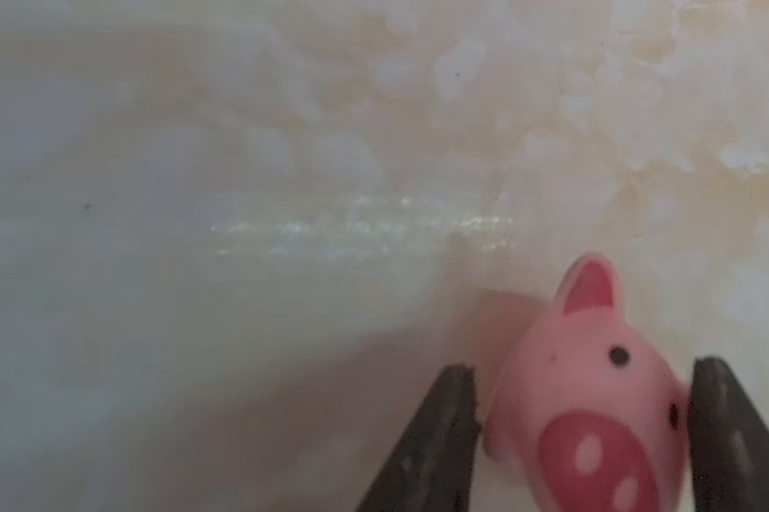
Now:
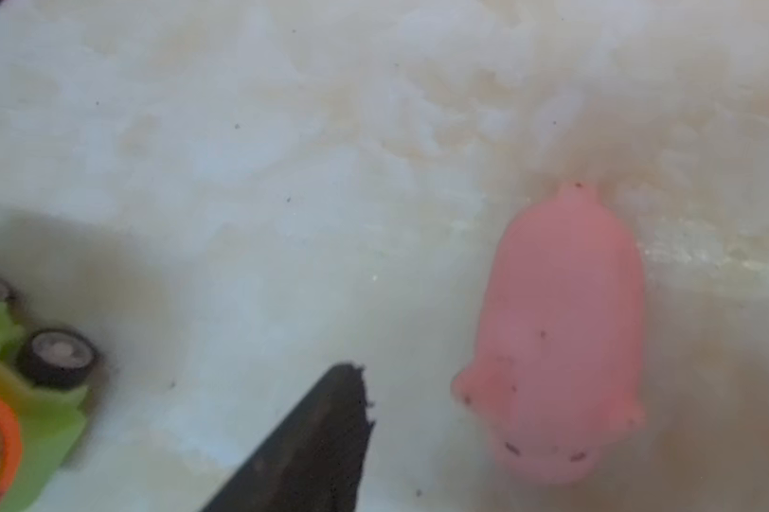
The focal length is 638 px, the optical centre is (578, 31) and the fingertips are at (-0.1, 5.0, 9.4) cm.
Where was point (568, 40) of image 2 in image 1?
out of view
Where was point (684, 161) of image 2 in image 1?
[582, 106]
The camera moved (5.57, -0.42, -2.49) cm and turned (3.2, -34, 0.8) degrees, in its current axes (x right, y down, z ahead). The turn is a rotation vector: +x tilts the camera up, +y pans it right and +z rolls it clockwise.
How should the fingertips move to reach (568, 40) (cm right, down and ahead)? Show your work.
In image 1: out of view, so can't triangulate
Depth: about 14.6 cm
Right of the camera = (x - centre x) * depth / focal length = (568 - 578) * 14.6 / 638 = -0.2 cm
Down from the camera = (y - centre y) * depth / focal length = (40 - 31) * 14.6 / 638 = 0.2 cm
From the fingertips = (right, down, depth) - fingertips = (-0.2, 0.2, 14.6) - (-0.1, 5.0, 9.4) = (-0.1, -4.8, 5.2) cm
If I closed now, would that point be between the fingertips? no
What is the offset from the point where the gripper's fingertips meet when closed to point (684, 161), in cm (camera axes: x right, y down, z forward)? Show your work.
In image 1: (582, 106)
Lens distortion: small
With the camera's turn undone = (582, 106) rotated by (-3.2, 34, -0.8) degrees = (1018, 160)
Shift in x = 1018 - 684 = 334 px
Pixels from centre = 1018 - 578 = 440 px
Depth = (focal length * move right - pixels from centre * move ahead) / shift = (638 * 5.57 - 440 * (-2.49)) / 334 = (3553.66 - (-1095.6)) / 334 = 4649.26 / 334 = 13.9 cm
Right of the camera = (x - centre x) * depth / focal length = (684 - 578) * 13.9 / 638 = 2.3 cm
Down from the camera = (y - centre y) * depth / focal length = (161 - 31) * 13.9 / 638 = 2.8 cm
From the fingertips = (right, down, depth) - fingertips = (2.3, 2.8, 13.9) - (-0.1, 5.0, 9.4) = (2.4, -2.2, 4.5) cm
If I closed now, would that point be between the fingertips? no
